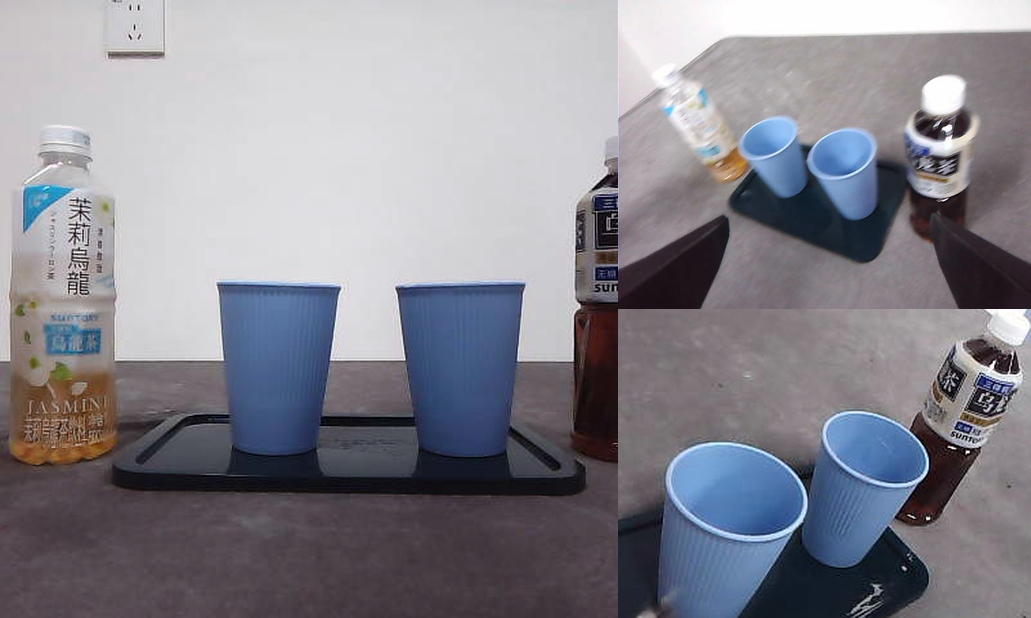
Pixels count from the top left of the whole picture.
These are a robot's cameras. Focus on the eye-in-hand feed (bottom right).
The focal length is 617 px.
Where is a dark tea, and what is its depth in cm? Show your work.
Location: (966, 430)
Opposite edges: (926, 400), (991, 433)
Apparent span = sqrt((991 - 926)^2 + (433 - 400)^2) = 73 px
True span ≈ 6.2 cm
Distance = focal length * true span / apparent span = 617 * 6.2 / 73 = 52.4 cm
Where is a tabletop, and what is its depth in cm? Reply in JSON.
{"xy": [731, 334], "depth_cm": 71.7}
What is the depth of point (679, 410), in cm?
57.9
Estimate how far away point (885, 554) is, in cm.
53.9
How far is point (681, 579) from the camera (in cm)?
37.5
